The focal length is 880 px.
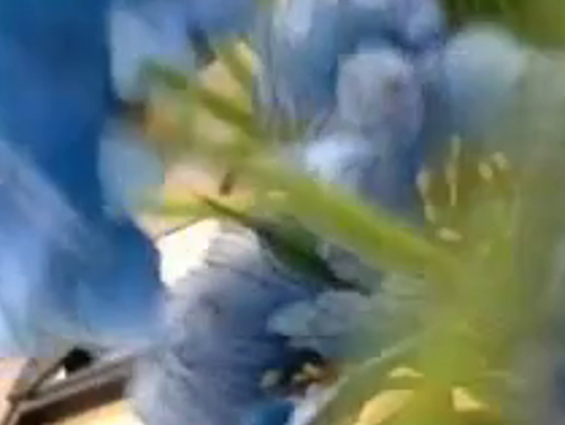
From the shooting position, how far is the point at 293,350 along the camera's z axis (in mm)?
90

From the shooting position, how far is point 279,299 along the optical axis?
89 millimetres

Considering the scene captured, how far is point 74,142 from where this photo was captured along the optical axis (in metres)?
0.088

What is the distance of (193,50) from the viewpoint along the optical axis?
85 mm

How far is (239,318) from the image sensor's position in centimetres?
9.1

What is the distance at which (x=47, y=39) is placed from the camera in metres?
0.085

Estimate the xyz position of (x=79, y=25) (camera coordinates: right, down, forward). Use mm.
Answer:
(-17, -16, 85)

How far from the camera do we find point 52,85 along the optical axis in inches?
3.41

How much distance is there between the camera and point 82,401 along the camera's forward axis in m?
0.635

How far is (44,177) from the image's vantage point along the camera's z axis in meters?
0.089
